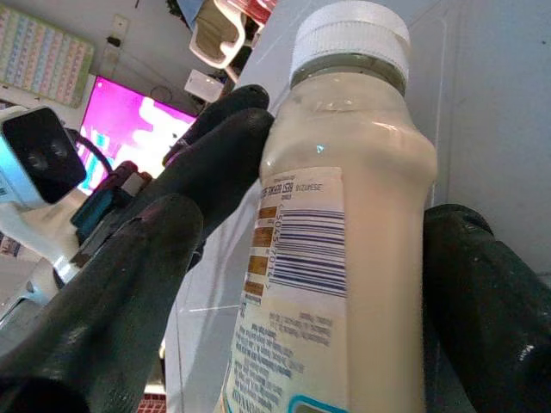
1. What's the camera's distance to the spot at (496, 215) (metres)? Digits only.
0.09
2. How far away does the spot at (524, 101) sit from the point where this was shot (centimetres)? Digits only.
9
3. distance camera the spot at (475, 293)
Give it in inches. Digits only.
3
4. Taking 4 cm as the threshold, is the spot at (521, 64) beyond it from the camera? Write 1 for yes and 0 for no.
1
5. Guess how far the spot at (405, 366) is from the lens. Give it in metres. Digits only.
0.07
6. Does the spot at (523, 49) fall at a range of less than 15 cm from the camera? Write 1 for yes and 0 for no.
1
